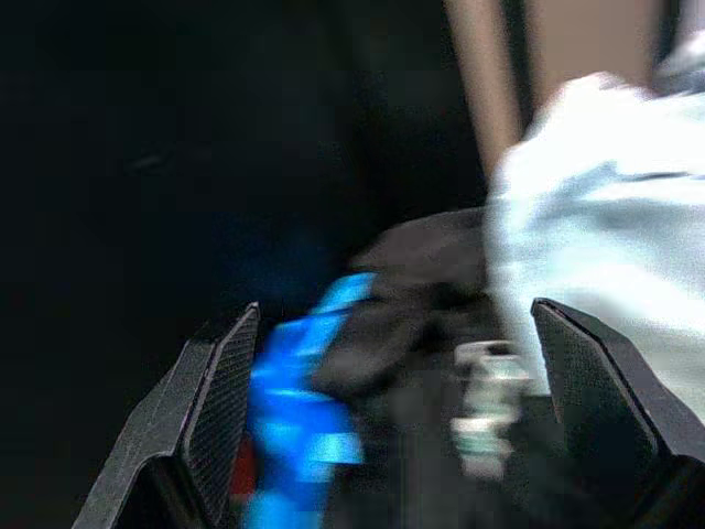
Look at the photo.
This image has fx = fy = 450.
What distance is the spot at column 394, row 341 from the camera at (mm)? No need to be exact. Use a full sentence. The spot at column 394, row 341 sits 207 millimetres from the camera.
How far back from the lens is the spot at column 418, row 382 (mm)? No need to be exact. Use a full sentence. In this image, the depth of the spot at column 418, row 382 is roughly 189 millimetres.
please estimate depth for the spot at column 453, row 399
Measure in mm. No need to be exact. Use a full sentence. The camera sees the spot at column 453, row 399 at a depth of 180 millimetres.
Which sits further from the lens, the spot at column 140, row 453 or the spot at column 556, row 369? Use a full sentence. Between the spot at column 556, row 369 and the spot at column 140, row 453, the more distant from the lens is the spot at column 556, row 369.
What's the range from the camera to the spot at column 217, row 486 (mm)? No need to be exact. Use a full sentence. From where the picture was taken, the spot at column 217, row 486 is about 77 millimetres away.
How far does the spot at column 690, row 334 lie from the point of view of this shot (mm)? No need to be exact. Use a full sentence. The range from the camera to the spot at column 690, row 334 is 122 millimetres.
